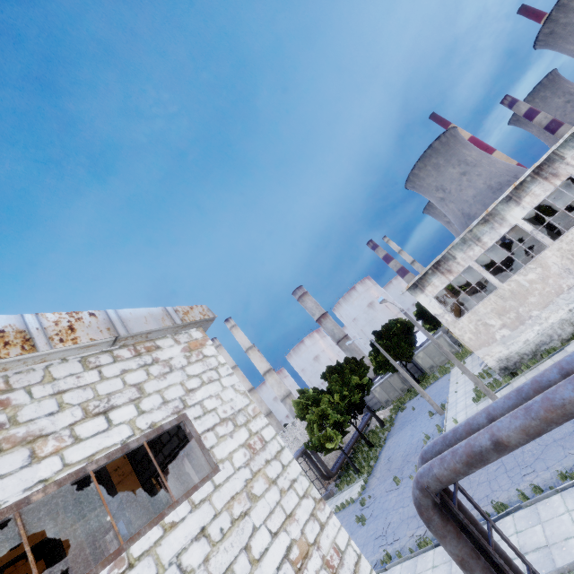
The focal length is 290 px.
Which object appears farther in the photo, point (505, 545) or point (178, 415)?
point (505, 545)

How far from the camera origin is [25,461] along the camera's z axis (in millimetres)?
3182

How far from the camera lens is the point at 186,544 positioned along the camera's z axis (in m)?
3.49

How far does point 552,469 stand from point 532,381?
9191 millimetres

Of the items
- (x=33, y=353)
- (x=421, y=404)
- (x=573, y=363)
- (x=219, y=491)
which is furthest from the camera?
(x=421, y=404)

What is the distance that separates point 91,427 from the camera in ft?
12.4

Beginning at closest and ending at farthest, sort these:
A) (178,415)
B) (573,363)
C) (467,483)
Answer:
(178,415), (573,363), (467,483)

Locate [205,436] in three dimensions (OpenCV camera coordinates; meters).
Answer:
(-1.31, 2.41, 4.64)

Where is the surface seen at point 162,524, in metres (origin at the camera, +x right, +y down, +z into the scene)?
(-1.51, 2.89, 3.50)

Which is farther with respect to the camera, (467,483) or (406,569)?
(467,483)

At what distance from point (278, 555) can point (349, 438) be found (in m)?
42.3

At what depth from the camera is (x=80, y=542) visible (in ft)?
30.7

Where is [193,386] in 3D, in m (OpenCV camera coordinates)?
(-1.69, 1.79, 5.19)

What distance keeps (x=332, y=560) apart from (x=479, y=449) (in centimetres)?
405

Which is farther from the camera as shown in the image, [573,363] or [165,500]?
[165,500]

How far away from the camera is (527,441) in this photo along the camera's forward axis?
5.89 meters

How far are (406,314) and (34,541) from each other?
21310 mm

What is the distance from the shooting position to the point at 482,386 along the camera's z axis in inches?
738

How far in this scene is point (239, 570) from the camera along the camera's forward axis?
142 inches

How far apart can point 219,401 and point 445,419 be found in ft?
84.1

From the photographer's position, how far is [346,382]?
1426 inches

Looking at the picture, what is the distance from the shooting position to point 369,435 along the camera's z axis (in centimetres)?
3897

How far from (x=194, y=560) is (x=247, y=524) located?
0.85m
